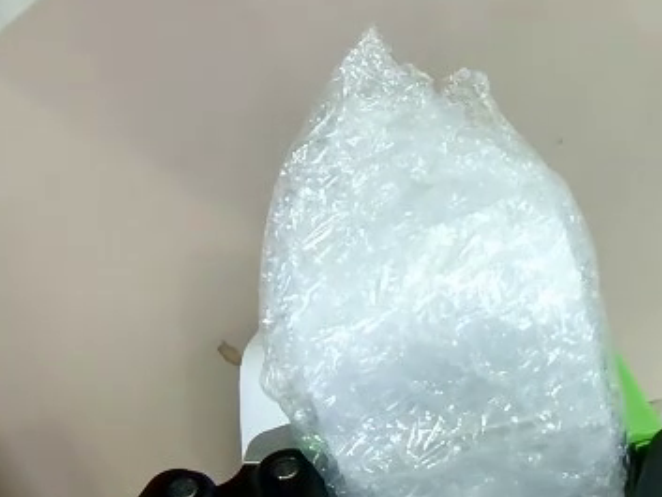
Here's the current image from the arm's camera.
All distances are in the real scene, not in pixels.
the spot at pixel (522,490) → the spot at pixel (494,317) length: 3.0 cm
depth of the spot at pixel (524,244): 9.3 cm
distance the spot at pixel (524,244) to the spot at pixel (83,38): 35.0 cm
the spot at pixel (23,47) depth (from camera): 38.0 cm
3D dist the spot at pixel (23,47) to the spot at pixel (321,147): 35.3 cm
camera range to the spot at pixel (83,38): 37.1 cm
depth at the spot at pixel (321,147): 10.3 cm
